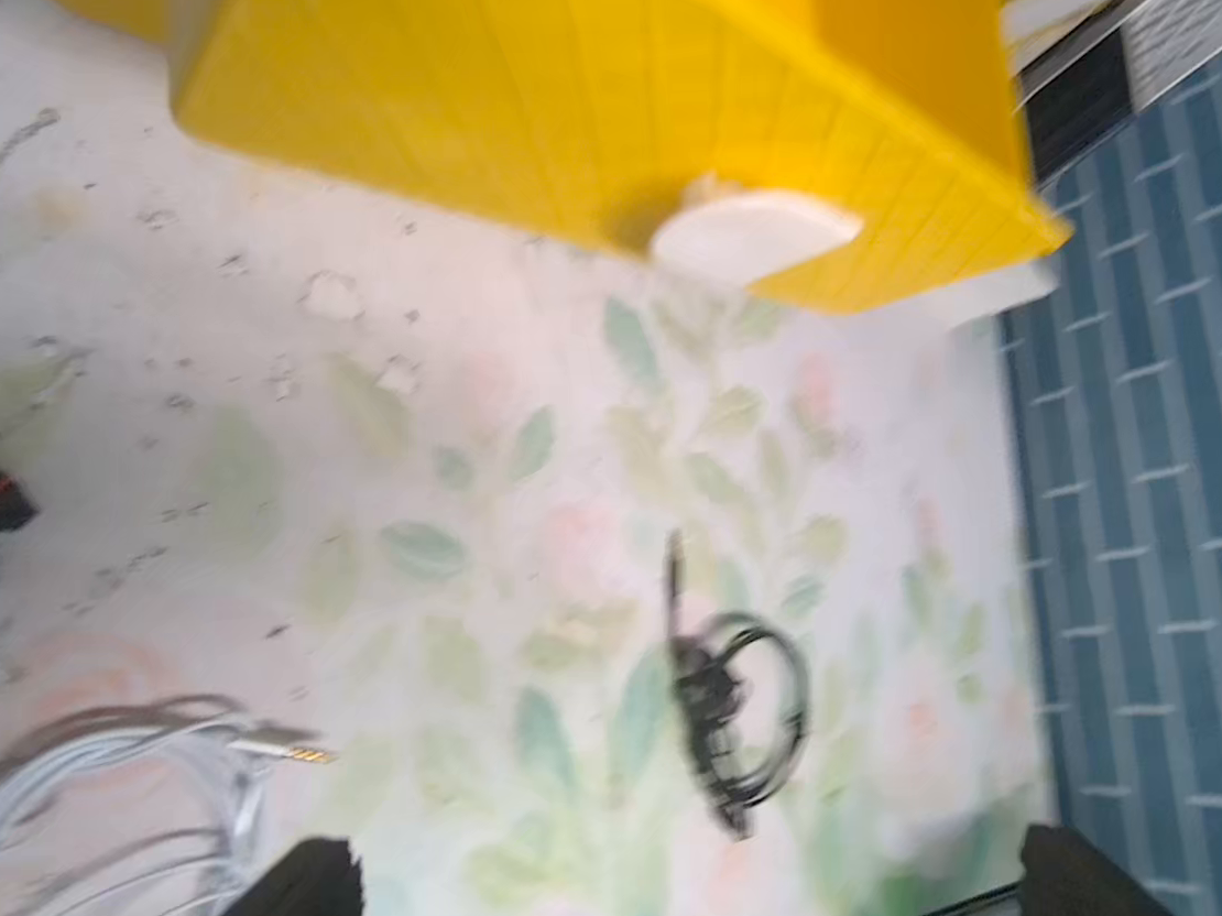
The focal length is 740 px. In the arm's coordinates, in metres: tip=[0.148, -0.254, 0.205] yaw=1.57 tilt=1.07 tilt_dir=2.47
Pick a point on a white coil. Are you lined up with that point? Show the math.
White coil: at (97, 816)
Spot straight below the gripper: (193, 745)
Gap right in the image ≈ -0.020 m
Gap up in the image ≈ -0.015 m
Image right, in the arm's axes = (cos(yaw), sin(yaw)) = (cos(1.57), sin(1.57)) = (0.001, 1.000)
Image up, in the arm's axes = (-sin(yaw), cos(yaw)) = (-1.000, 0.001)
Move = gap right × image right + gap up × image up = -0.020 × (0.001, 1.000) + (-0.015) × (-1.000, 0.001) = (0.015, -0.020) m
New position = tip + move = (0.148, -0.254) + (0.015, -0.020) = (0.163, -0.274) m
Length of the move = √(0.015² + (-0.020)²) = 0.025 m
Lined up (within 0.02 m)? 0.025 ≥ 0.02, so no
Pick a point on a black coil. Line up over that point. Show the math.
Black coil: at (731, 711)
Spot straight below the gripper: (193, 745)
Gap right in the image ≈ 0.229 m
Gap up in the image ≈ -0.001 m
Image right, in the arm's axes = (cos(yaw), sin(yaw)) = (cos(1.57), sin(1.57)) = (0.001, 1.000)
Image up, in the arm's axes = (-sin(yaw), cos(yaw)) = (-1.000, 0.001)
Move = gap right × image right + gap up × image up = 0.229 × (0.001, 1.000) + (-0.001) × (-1.000, 0.001) = (0.001, 0.229) m
New position = tip + move = (0.148, -0.254) + (0.001, 0.229) = (0.149, -0.025) m
Length of the move = √(0.001² + 0.229²) = 0.229 m
Lined up to begin with (within 0.02 m)? 0.229 ≥ 0.02, so no
